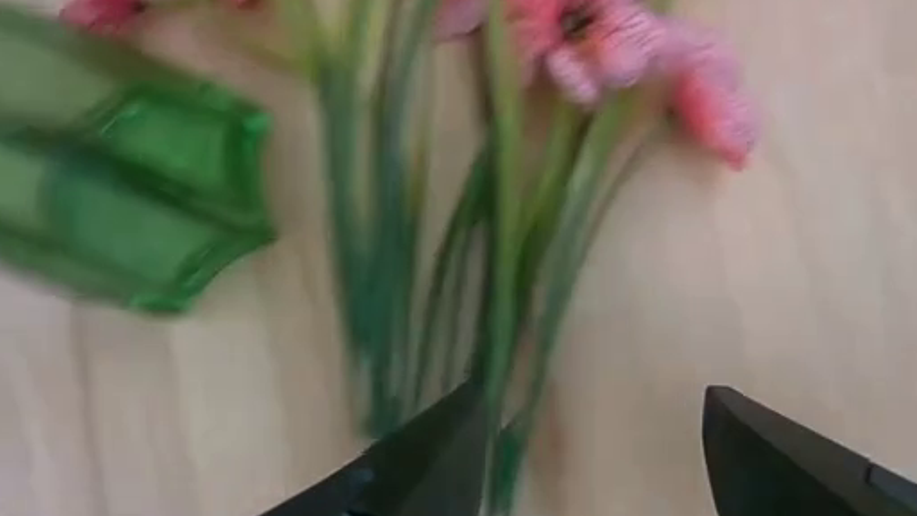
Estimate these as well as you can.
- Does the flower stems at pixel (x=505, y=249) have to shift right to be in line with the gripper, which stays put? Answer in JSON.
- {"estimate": true}
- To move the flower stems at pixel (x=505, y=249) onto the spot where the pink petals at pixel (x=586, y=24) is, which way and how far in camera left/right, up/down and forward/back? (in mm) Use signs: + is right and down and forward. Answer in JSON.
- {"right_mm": 19, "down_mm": -50, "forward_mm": -7}
